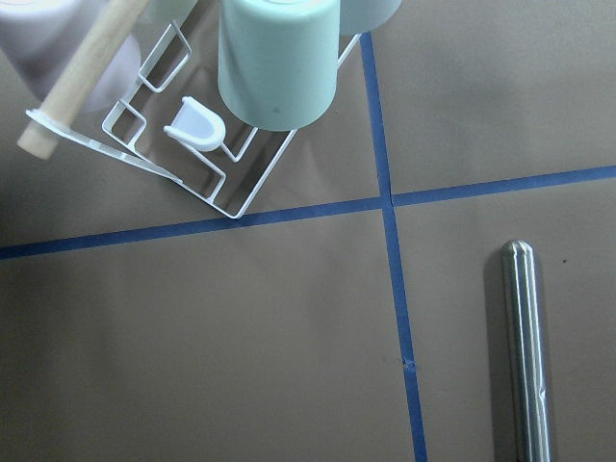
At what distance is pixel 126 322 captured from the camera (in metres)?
0.368

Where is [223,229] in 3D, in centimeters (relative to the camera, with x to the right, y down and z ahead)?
(-6.9, -0.3, 36.7)

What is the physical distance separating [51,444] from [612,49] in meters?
0.564

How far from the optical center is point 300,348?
367 mm

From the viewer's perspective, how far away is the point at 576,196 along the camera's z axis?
0.364 m

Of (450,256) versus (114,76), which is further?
(450,256)

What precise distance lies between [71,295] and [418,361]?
29.0 cm

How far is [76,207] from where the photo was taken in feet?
1.211

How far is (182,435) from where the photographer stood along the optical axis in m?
0.368

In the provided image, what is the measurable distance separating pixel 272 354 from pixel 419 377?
0.121 metres

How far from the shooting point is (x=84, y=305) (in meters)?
0.369

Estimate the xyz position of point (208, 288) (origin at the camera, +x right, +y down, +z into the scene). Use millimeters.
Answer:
(-82, 45, 368)

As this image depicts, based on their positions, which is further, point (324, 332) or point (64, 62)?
point (324, 332)

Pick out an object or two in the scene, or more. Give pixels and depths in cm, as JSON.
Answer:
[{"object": "rod", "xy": [526, 355], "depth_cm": 35.3}]

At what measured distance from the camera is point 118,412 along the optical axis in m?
0.368

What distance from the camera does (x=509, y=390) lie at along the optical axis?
0.366m

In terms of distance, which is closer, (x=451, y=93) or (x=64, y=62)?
(x=64, y=62)

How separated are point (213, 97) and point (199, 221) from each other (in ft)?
0.336
